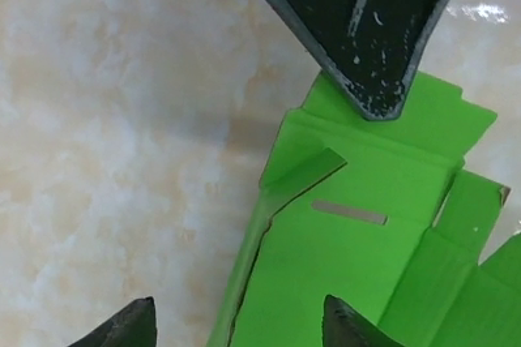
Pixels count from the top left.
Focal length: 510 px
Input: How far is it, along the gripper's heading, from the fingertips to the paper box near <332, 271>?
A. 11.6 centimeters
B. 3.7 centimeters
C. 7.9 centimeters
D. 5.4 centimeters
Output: B
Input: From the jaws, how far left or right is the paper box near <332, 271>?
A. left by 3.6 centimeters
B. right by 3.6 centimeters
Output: B
